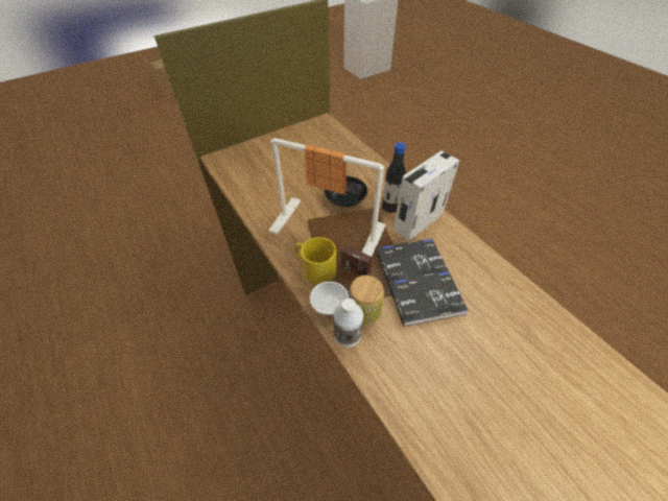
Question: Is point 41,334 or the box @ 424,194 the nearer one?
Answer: the box @ 424,194

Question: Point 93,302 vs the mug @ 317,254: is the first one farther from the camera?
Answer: yes

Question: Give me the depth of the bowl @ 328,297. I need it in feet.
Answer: 3.2 feet

